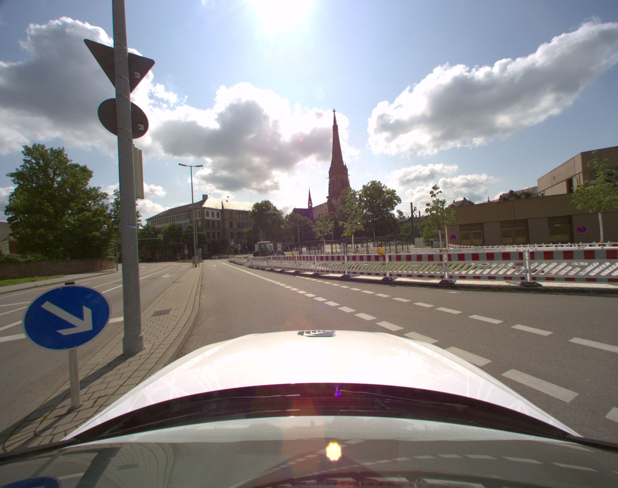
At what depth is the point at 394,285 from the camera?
8585mm

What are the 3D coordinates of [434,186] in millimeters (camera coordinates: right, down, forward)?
(8603, -3910, 16387)

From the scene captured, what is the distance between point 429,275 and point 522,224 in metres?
17.7

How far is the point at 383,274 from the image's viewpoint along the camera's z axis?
988 cm

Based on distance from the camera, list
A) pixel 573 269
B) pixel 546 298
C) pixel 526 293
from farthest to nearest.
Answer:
pixel 573 269
pixel 526 293
pixel 546 298

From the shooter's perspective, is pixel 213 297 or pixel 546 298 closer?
pixel 546 298

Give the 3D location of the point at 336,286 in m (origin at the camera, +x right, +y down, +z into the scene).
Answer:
(0.86, 1.63, 8.72)

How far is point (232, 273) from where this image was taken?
16.9 meters

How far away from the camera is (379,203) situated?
68.1 metres

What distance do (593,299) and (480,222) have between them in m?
18.4

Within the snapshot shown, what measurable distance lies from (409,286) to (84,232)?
5397 cm

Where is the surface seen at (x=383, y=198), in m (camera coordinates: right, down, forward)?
(23.03, -14.41, 75.77)

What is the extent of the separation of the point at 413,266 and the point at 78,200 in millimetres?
58416

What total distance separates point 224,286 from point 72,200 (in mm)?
48928

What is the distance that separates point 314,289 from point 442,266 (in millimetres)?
9999

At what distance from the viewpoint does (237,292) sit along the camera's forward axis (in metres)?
8.26

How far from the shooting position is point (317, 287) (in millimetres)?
8556

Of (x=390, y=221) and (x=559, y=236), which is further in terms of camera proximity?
(x=390, y=221)

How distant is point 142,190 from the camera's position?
3.85 meters

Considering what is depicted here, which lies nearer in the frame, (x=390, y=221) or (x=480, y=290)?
(x=480, y=290)

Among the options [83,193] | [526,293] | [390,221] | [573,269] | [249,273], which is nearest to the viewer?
[526,293]

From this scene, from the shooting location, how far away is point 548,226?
730 inches

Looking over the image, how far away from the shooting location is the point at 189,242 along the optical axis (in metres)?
77.0
